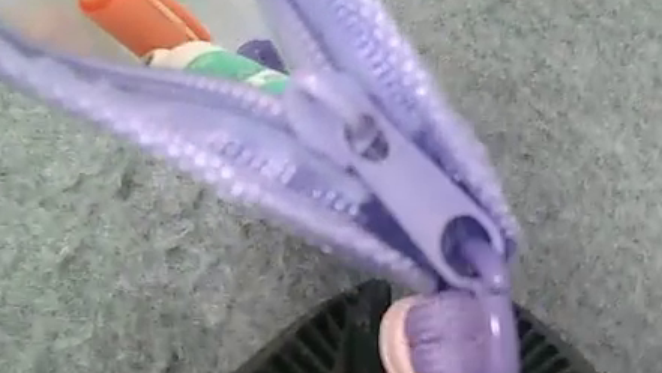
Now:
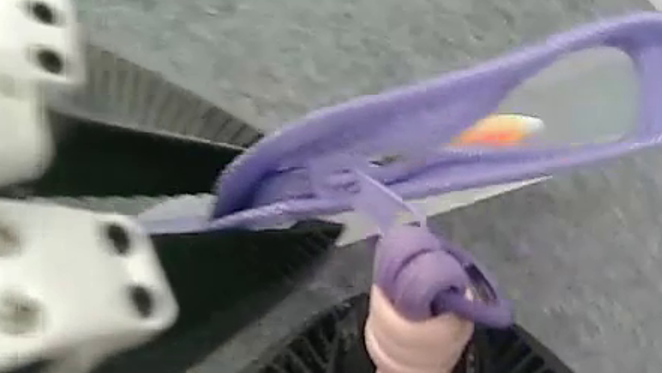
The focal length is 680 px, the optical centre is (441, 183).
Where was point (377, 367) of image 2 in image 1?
moved
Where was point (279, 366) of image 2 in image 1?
on the gripper
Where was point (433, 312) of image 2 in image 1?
moved
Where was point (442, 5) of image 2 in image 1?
out of view
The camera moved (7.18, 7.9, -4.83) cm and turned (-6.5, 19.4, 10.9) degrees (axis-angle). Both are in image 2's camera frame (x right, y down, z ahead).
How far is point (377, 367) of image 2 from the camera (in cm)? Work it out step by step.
In image 1: it moved, so can't triangulate
Estimated depth ≈ 12.1 cm
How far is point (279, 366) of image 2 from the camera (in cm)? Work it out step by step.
In image 1: it moves with the camera, so can't triangulate
Estimated depth ≈ 10.9 cm
